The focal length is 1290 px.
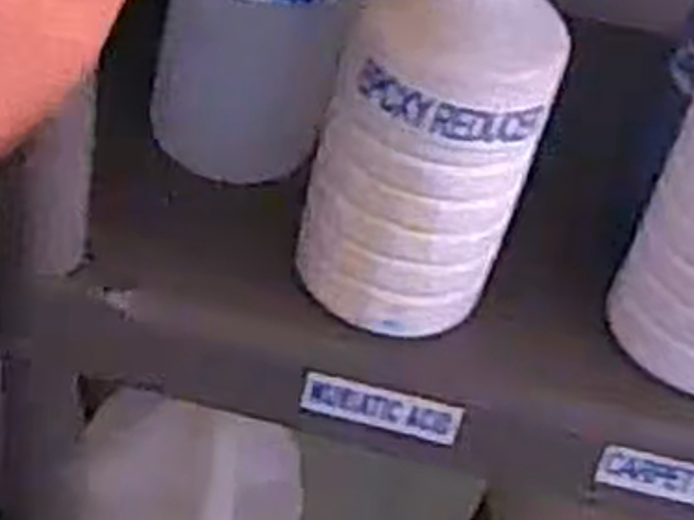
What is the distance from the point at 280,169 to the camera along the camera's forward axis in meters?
0.715

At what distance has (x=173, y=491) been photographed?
0.810 metres

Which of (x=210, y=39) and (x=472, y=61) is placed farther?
(x=210, y=39)

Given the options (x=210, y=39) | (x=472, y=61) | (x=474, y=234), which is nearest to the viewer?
(x=472, y=61)

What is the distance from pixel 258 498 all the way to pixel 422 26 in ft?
1.164

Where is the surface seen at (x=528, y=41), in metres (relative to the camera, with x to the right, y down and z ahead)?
(0.077, -0.094, 0.566)

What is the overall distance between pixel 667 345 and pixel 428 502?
0.437m

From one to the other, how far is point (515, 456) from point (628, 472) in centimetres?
38.8

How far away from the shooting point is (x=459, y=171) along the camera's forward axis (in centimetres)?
58.6

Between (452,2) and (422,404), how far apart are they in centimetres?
20.8

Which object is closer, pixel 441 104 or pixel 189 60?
pixel 441 104

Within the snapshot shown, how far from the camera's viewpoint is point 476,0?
0.546 metres

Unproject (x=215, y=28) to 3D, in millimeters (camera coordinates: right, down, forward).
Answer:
(-70, -124, 688)

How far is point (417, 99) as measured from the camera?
561mm

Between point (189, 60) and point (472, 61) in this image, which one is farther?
point (189, 60)

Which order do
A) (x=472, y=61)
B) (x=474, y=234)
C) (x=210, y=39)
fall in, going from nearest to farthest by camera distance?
(x=472, y=61) → (x=474, y=234) → (x=210, y=39)

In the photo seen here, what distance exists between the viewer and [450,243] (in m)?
0.617

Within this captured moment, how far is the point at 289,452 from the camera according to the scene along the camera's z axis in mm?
830

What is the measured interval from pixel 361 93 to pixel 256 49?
0.458 ft

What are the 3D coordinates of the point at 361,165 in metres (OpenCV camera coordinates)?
(0.006, -0.043, 0.593)

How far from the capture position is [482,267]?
643 millimetres

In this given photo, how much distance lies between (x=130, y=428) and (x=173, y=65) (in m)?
0.246

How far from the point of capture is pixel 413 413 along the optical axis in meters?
0.651
